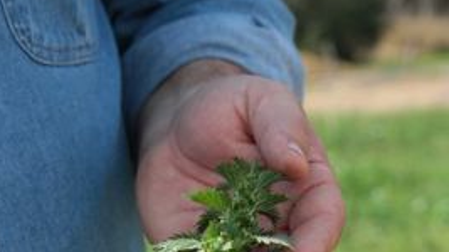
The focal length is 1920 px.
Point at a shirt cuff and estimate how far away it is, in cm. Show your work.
Position in the image: (207, 46)
Edges: (123, 64), (293, 44)
Size in the image = sqrt((293 - 123)^2 + (64 - 44)^2) = 171 px
Actual size ≈ 10.9 cm
Depth = focal length * actual size / size in the image = 1920 * 10.9 / 171 = 122.4 cm
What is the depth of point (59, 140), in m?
1.11
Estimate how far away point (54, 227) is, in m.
1.10
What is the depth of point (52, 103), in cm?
111.2
